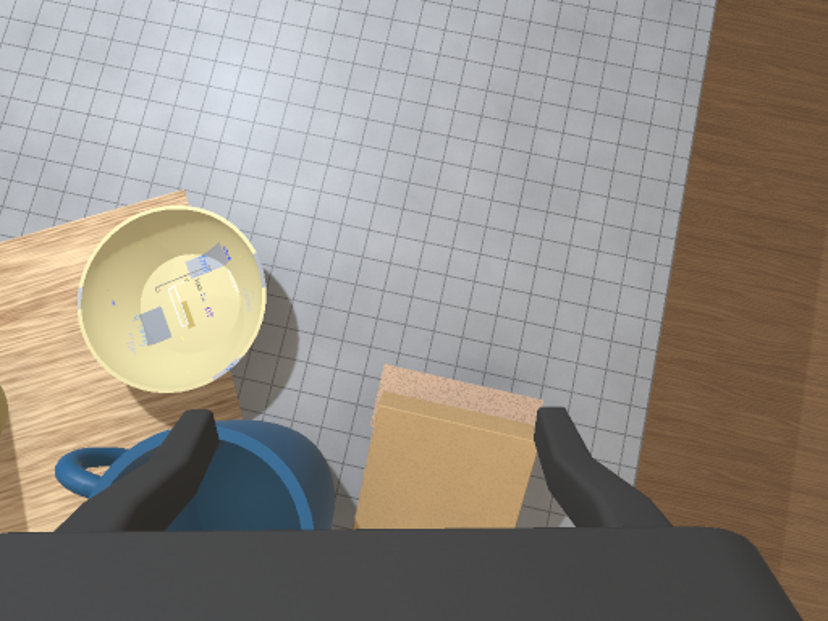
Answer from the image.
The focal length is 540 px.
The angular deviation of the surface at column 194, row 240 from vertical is 45 degrees.
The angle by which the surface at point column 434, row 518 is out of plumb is 69 degrees.
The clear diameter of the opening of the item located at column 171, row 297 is 9.8 centimeters.
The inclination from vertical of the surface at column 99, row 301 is 37 degrees.
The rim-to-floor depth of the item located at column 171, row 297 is 2.4 centimeters.
